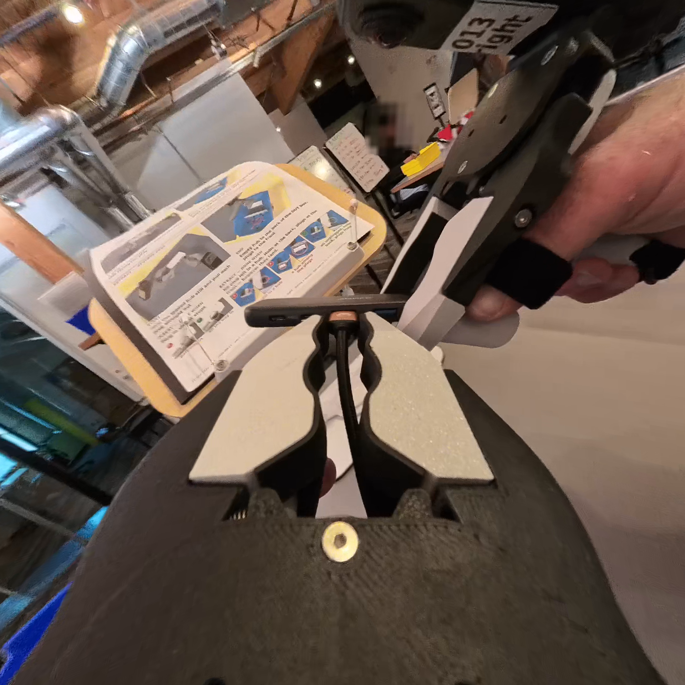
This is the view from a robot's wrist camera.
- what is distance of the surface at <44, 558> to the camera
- 2.982 metres
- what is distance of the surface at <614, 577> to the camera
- 0.154 metres
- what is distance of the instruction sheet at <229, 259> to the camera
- 0.354 metres
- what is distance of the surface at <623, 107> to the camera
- 0.110 metres
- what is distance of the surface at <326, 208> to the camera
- 0.370 metres
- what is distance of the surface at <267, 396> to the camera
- 0.083 metres
